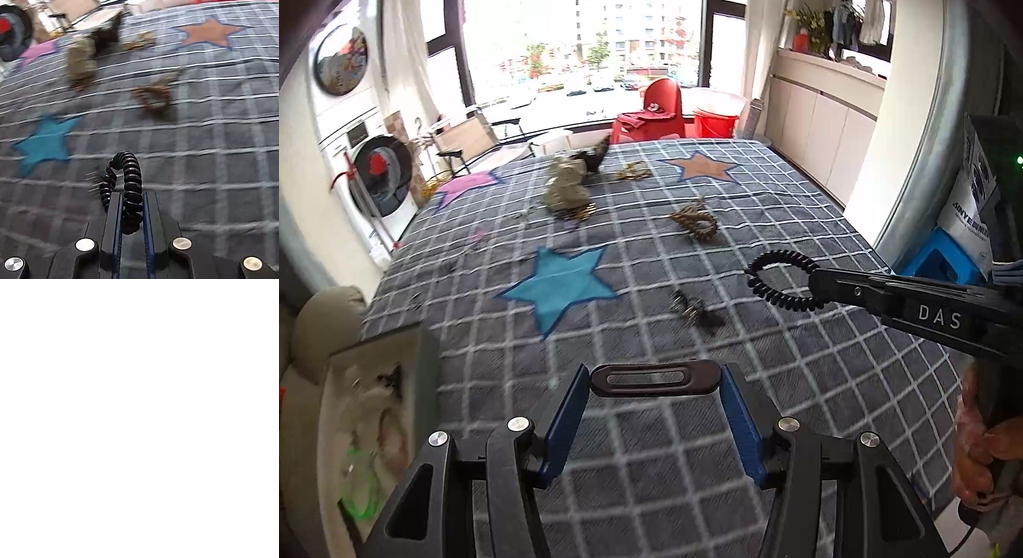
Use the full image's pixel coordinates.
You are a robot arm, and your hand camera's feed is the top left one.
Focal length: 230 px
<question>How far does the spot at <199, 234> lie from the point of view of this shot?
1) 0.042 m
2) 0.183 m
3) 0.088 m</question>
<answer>2</answer>
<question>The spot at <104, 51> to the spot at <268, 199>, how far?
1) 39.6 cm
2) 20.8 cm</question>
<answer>1</answer>
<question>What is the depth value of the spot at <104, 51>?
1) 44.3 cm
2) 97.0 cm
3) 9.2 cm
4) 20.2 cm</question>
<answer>1</answer>
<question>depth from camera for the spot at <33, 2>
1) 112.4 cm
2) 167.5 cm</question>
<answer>2</answer>
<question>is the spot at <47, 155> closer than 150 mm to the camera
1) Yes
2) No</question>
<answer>2</answer>
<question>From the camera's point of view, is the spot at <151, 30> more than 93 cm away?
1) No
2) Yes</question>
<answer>1</answer>
